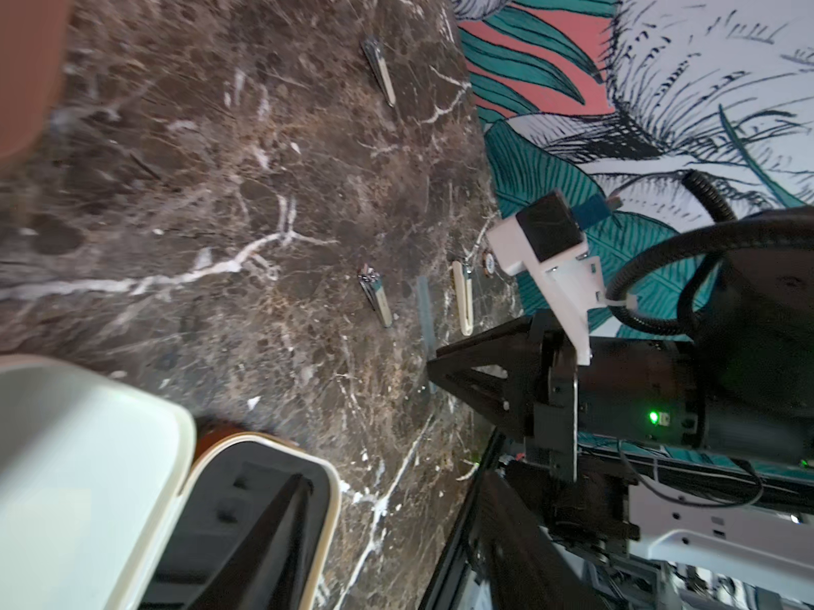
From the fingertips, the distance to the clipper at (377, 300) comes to 20 centimetres.
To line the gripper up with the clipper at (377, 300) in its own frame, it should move 1 centimetre to the left and 5 centimetres down.
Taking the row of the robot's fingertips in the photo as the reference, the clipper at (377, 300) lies above it.
